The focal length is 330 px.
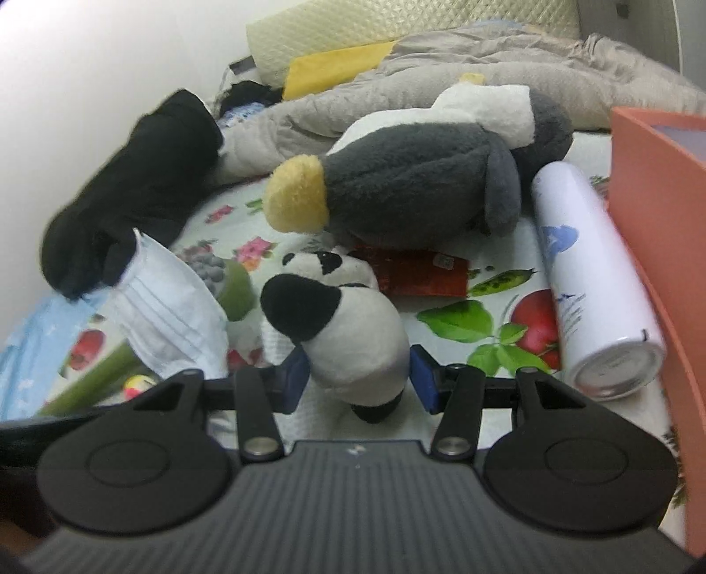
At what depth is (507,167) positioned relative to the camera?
0.719ft

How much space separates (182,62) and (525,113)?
82.50 inches

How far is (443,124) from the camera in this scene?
0.213 m

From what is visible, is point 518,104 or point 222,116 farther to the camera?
point 222,116

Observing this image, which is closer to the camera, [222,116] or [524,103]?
[524,103]

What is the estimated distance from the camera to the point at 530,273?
0.758 feet

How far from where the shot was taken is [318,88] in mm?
1358

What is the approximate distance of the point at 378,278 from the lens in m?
0.245

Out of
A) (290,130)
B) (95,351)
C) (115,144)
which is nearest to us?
(95,351)

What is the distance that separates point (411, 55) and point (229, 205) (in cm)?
68.8

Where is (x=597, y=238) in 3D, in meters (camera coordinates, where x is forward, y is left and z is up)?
(0.162, -0.147, 0.023)

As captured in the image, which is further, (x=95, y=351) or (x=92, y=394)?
(x=95, y=351)

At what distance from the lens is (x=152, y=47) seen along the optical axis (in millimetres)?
1240

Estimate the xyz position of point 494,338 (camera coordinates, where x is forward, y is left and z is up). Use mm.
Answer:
(200, -90, -42)

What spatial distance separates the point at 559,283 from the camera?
0.169 meters

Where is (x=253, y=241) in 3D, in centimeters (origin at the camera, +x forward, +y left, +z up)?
(38.2, 12.7, 4.0)

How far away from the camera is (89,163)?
1.030 m

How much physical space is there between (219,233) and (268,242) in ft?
0.374

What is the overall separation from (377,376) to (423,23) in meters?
1.790

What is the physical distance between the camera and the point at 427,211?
0.675 feet

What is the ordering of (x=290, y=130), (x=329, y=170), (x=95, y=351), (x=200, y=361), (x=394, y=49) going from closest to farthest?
(x=329, y=170) < (x=200, y=361) < (x=95, y=351) < (x=290, y=130) < (x=394, y=49)

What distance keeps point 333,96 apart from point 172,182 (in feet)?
1.011

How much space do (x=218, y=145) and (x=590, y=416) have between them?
25.27 inches
